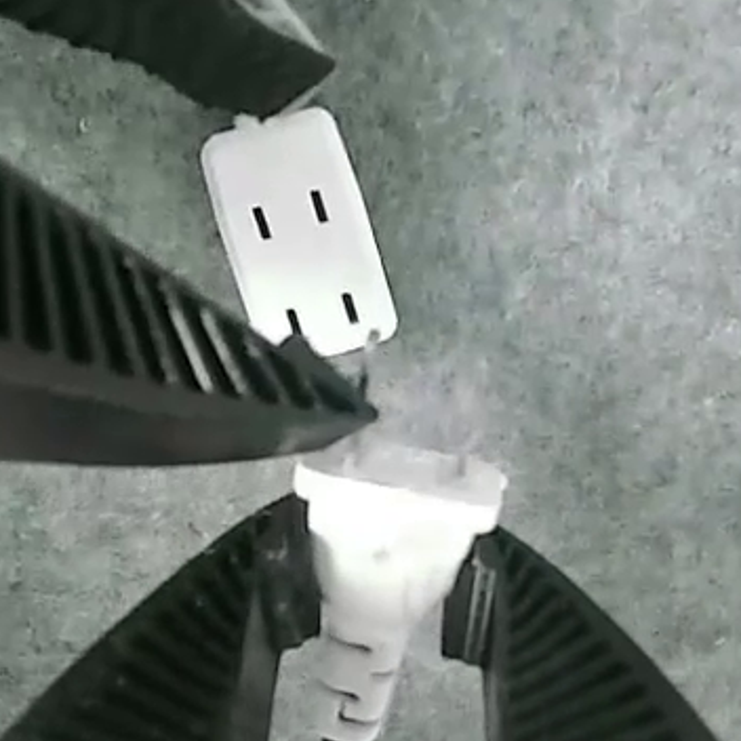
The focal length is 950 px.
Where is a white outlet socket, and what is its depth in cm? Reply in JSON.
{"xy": [299, 232], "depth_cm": 19.3}
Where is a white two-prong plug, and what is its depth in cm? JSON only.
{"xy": [375, 567], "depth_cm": 11.3}
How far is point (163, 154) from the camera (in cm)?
20.4
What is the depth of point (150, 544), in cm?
23.8
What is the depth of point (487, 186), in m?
0.214
